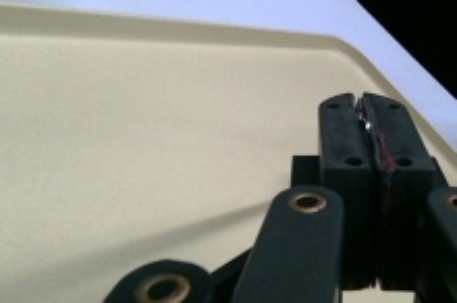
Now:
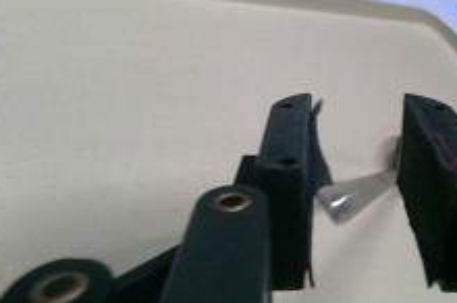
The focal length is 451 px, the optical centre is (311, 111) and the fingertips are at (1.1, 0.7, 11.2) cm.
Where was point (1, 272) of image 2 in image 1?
out of view
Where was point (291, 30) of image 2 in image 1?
[195, 66]
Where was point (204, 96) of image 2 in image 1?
[95, 143]
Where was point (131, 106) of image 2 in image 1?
[8, 161]
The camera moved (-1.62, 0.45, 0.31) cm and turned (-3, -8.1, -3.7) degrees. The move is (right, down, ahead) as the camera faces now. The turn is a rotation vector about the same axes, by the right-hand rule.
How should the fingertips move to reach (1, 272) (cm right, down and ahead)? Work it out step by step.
Match in image 1: out of view, so can't triangulate
Depth by eye ≈ 10.5 cm
Right of the camera = (x − centre x) × depth ÷ focal length = (1 − 311) × 10.5 ÷ 451 = -7.2 cm
Down from the camera = (y − centre y) × depth ÷ focal length = (272 − 111) × 10.5 ÷ 451 = 3.7 cm
Offset = (right, down, depth) − fingertips = (-7.2, 3.7, 10.5) − (1.1, 0.7, 11.2) = (-8.3, 3.0, -0.7) cm
Between the fingers? no
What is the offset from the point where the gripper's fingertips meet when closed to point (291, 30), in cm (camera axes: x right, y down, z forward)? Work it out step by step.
Match in image 1: (195, 66)
Lens distortion: small
With the camera's turn undone = (195, 66) rotated by (3, 8.1, 3.7) degrees = (264, 38)
Shift in x = 264 − 291 = -27 px
Pixels from centre = 264 − 311 = -47 px
Depth = (focal length × move right − pixels from centre × move ahead) ÷ shift = (451 × (-1.62) − (-47) × 0.31) ÷ (-27) = (-730.62 − (-14.57)) ÷ (-27) = -716.05 ÷ (-27) = 26.5 cm
Right of the camera = (x − centre x) × depth ÷ focal length = (291 − 311) × 26.5 ÷ 451 = -1.2 cm
Down from the camera = (y − centre y) × depth ÷ focal length = (30 − 111) × 26.5 ÷ 451 = -4.8 cm
Offset = (right, down, depth) − fingertips = (-1.2, -4.8, 26.5) − (1.1, 0.7, 11.2) = (-2.3, -5.5, 15.3) cm
Between the fingers? no
